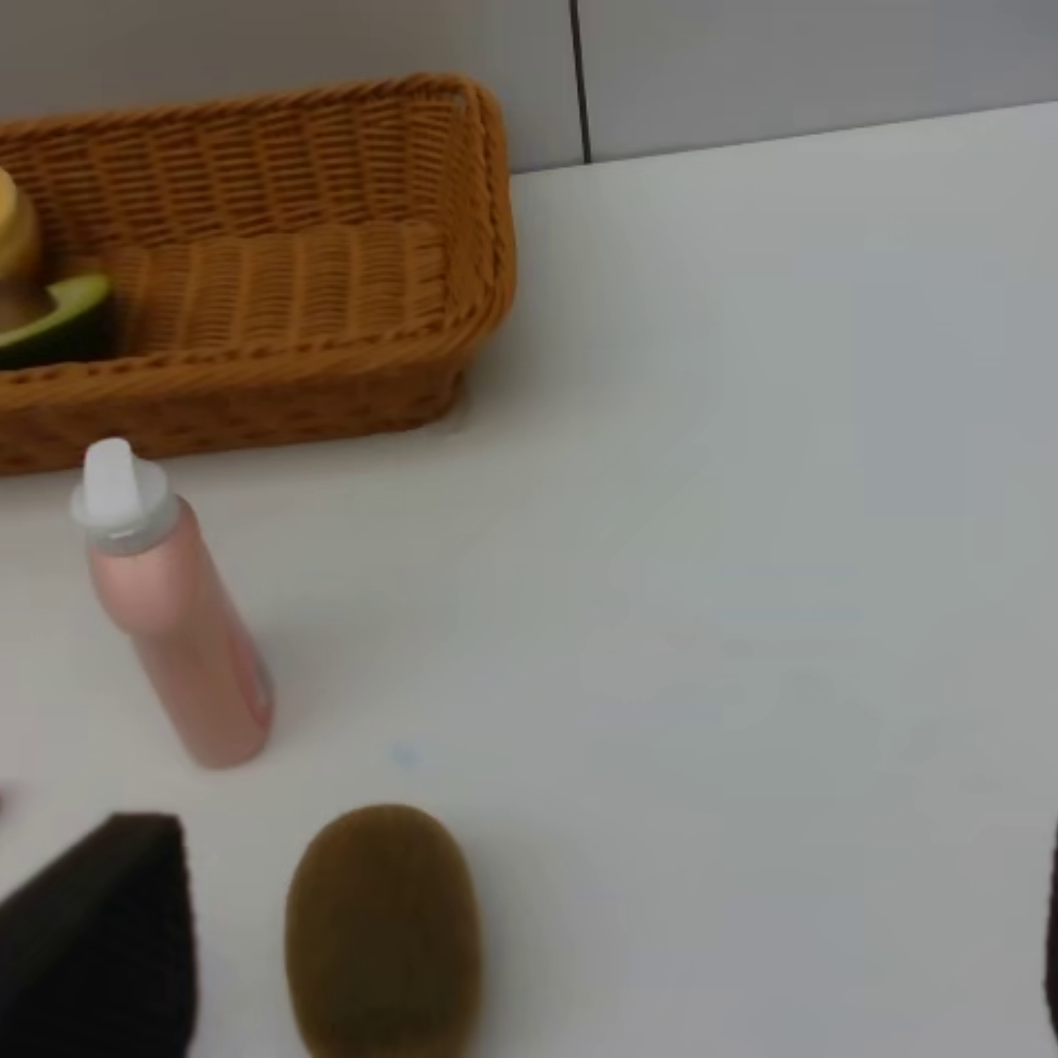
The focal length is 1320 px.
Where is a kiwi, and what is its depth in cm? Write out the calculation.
Pixel: (382, 926)
Edges: (285, 931), (479, 931)
Size in the image = 479 − 285 = 194 px
Real size ≈ 5.3 cm
Distance = focal length × real size / size in the image = 1320 × 5.3 / 194 = 36.1 cm
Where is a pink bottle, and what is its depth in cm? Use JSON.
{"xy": [186, 629], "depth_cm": 39.0}
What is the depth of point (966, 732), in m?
0.428
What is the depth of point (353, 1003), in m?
0.352
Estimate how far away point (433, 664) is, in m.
0.465
